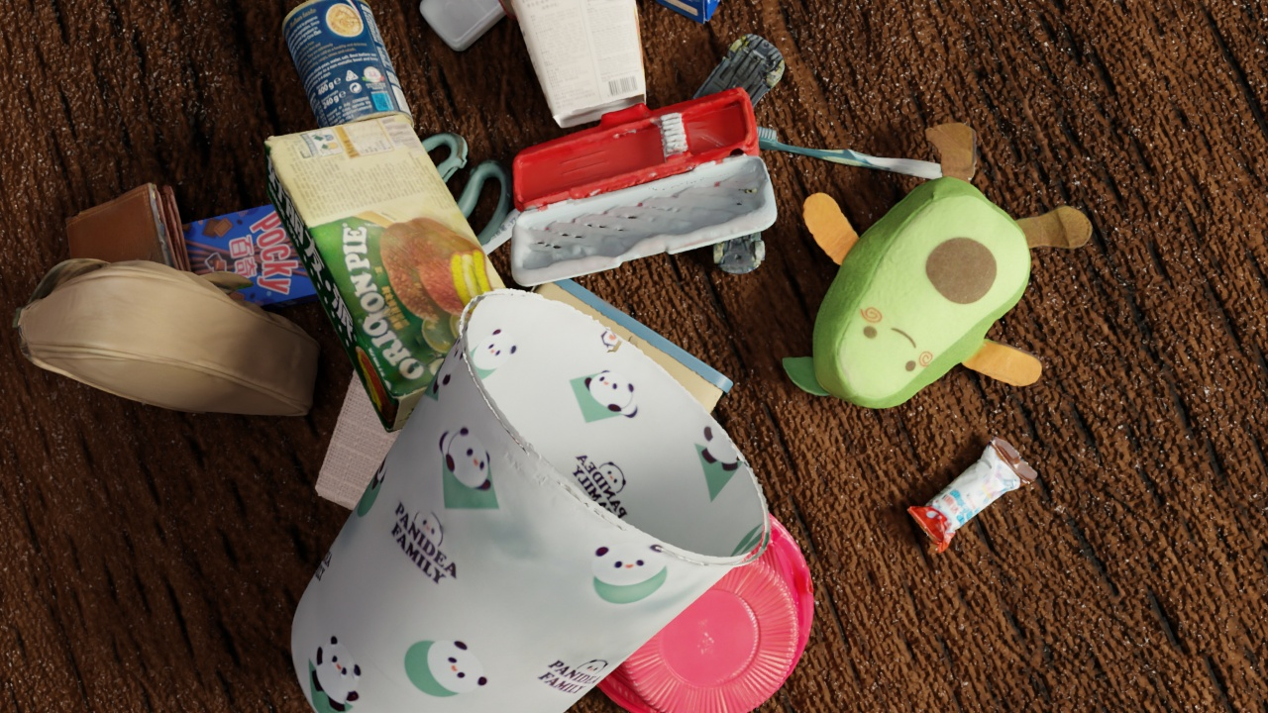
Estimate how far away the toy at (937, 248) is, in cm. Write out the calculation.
Edges: (806, 226), (1091, 226)
Physical size ≈ 22.0 cm
Size in pixels = 1091 − 806 = 285 px
Focal length ≈ 910 px
Depth = focal length × physical size ÷ size in pixels = 910 × 22.0 ÷ 285 = 70.2 cm
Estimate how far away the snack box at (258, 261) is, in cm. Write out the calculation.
Edges: (192, 271), (294, 248)
Physical size ≈ 8.9 cm
Size in pixels = √((294 − 192)² + (271 − 248)²) = 105 px
Depth = focal length × physical size ÷ size in pixels = 910 × 8.9 ÷ 105 = 77.1 cm
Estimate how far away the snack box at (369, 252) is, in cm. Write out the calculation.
Edges: (267, 139), (408, 418)
Physical size ≈ 23.4 cm
Size in pixels = √((408 − 267)² + (418 − 139)²) = 313 px
Depth = focal length × physical size ÷ size in pixels = 910 × 23.4 ÷ 313 = 68.0 cm
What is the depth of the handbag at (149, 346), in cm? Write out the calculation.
Edges: (15, 313), (317, 358)
Physical size ≈ 23.0 cm
Size in pixels = √((317 − 15)² + (358 − 313)²) = 305 px
Depth = focal length × physical size ÷ size in pixels = 910 × 23.0 ÷ 305 = 68.6 cm
